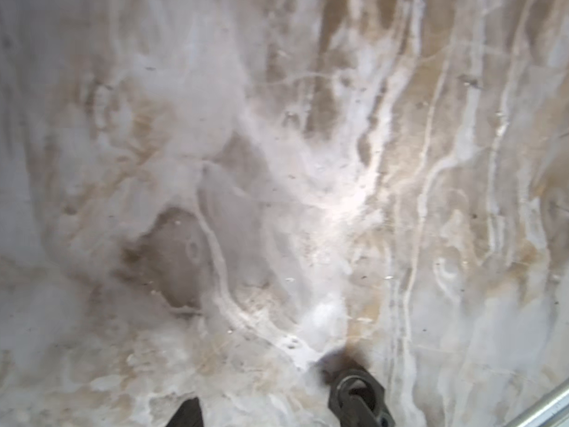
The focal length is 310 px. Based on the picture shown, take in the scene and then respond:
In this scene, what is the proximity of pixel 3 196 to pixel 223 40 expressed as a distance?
0.080 meters

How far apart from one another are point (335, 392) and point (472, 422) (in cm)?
8.4

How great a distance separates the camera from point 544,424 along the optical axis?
0.163 metres

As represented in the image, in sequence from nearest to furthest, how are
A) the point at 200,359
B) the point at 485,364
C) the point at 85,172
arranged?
the point at 85,172
the point at 200,359
the point at 485,364

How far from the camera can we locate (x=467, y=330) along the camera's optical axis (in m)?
0.136

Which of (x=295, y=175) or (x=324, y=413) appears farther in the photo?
(x=324, y=413)

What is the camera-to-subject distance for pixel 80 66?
0.088 metres

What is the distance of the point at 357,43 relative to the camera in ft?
0.321

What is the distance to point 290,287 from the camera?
11.7 centimetres

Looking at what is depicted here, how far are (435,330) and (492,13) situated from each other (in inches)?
4.26

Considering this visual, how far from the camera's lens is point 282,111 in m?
0.100

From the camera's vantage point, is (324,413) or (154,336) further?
(324,413)

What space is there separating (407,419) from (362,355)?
0.157ft

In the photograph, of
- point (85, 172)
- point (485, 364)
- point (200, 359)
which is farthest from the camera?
point (485, 364)

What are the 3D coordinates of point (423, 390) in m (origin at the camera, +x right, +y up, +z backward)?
(0.065, -0.078, -0.142)

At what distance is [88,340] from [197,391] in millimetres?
46

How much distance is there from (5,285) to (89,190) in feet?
0.145

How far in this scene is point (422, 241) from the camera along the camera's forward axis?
0.120 m

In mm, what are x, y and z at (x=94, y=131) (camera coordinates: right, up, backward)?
(-57, 23, -93)

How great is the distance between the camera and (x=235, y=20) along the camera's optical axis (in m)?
0.092

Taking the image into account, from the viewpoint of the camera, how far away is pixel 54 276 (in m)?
0.102

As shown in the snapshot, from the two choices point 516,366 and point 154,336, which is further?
point 516,366

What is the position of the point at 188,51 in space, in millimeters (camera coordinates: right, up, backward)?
(-27, 42, -92)
